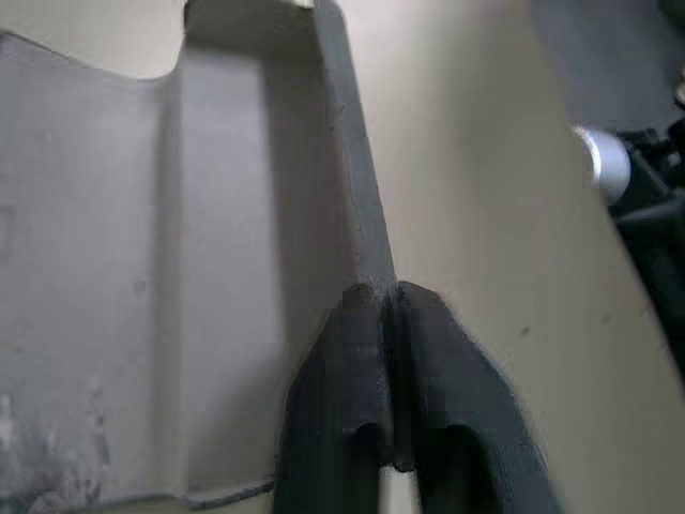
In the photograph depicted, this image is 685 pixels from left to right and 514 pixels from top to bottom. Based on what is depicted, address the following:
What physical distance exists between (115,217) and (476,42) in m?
0.178

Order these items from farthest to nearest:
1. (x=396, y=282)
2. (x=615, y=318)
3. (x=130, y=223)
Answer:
(x=615, y=318)
(x=130, y=223)
(x=396, y=282)

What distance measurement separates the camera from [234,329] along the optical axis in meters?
0.113

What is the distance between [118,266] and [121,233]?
1.0 cm

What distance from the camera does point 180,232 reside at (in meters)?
0.124

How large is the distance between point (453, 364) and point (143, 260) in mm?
93

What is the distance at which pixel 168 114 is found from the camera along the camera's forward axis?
0.141 meters

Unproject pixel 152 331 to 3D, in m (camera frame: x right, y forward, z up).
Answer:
(-0.051, 0.112, -0.020)

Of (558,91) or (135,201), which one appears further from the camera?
(558,91)

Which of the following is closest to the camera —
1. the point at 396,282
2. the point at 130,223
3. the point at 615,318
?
the point at 396,282

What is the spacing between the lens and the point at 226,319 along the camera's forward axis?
0.374 feet

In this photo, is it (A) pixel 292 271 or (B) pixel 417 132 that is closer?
(A) pixel 292 271

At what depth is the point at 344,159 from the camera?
0.110 meters

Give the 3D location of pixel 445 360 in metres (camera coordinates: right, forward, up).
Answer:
(0.016, 0.066, -0.016)

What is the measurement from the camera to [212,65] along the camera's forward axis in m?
0.145

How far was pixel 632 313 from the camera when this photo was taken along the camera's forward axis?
6.53 inches

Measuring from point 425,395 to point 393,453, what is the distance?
0.011m

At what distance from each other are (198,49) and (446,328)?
0.131 m

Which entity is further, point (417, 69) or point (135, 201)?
point (417, 69)

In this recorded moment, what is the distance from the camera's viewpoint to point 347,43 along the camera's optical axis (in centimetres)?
12.9

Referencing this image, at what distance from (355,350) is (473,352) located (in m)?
0.019

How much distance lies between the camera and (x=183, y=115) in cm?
13.8

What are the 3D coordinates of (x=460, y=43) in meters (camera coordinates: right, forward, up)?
(0.056, 0.199, 0.102)
